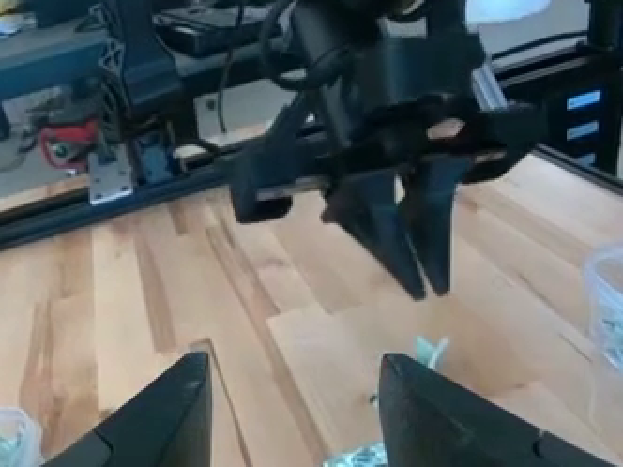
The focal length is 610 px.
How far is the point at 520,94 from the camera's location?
77.9cm

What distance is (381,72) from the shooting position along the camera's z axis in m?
0.327

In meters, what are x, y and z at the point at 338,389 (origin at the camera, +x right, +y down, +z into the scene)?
(0.016, 0.098, 0.382)

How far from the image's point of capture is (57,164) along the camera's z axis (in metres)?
3.299

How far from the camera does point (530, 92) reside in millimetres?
781

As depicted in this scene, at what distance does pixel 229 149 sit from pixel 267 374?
397 millimetres

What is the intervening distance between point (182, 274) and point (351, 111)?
0.252 m

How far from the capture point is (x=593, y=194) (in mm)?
553

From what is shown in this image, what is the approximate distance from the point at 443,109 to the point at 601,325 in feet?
0.511

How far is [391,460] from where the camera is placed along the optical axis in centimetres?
9.8

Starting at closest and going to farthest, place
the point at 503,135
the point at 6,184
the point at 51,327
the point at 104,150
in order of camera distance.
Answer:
the point at 503,135
the point at 51,327
the point at 104,150
the point at 6,184

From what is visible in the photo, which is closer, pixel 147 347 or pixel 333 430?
pixel 333 430

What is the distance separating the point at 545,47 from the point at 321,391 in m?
0.674

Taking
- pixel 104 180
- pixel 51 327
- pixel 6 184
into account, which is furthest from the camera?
pixel 6 184

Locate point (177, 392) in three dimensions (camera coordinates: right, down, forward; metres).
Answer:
(-0.019, 0.023, 0.084)

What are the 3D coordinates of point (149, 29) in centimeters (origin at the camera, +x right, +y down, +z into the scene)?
(-16.4, -20.4, 60.6)

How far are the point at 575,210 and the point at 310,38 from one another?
0.284m

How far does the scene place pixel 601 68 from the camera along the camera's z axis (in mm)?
804

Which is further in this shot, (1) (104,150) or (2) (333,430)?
(1) (104,150)

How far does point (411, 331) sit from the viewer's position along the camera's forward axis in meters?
0.425

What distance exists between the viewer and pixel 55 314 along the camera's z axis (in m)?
0.509

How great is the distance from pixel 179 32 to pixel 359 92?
2.591 feet

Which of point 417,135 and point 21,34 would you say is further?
point 21,34
